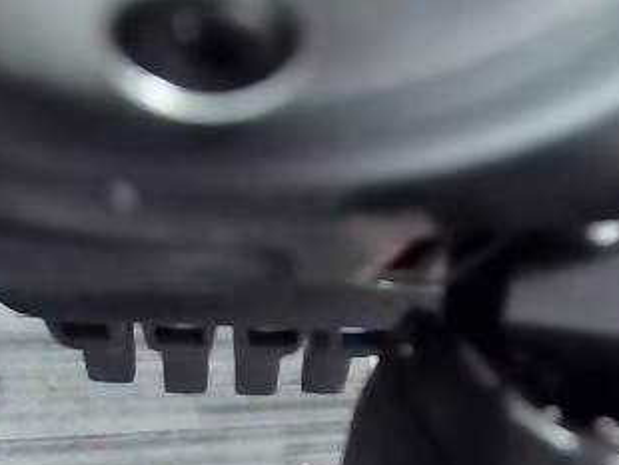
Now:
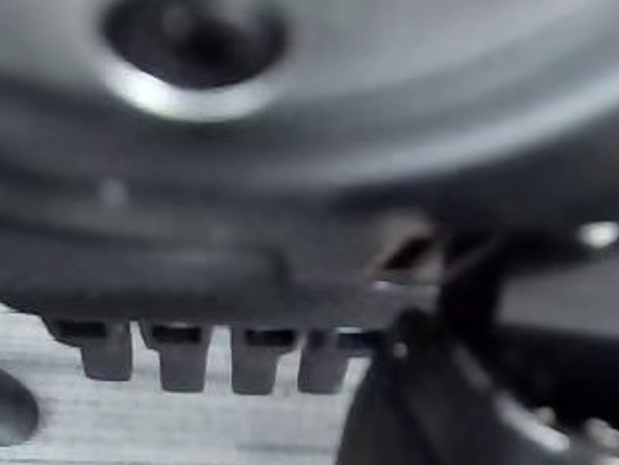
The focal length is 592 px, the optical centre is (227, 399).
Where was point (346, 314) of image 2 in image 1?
on the gripper
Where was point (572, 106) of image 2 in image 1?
moved
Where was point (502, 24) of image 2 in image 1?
moved
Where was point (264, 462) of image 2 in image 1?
[226, 422]
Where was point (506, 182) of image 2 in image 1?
on the gripper
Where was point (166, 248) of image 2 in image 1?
on the gripper
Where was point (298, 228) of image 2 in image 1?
on the gripper
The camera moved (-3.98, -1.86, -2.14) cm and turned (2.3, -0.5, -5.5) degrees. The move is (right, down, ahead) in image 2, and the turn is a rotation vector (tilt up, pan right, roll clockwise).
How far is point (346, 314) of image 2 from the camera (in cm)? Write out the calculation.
Same point in image 1: it moves with the camera, so can't triangulate
Estimated depth ≈ 8.1 cm
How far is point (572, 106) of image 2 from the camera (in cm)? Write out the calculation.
Same point in image 1: it moved, so can't triangulate
Estimated depth ≈ 4.5 cm
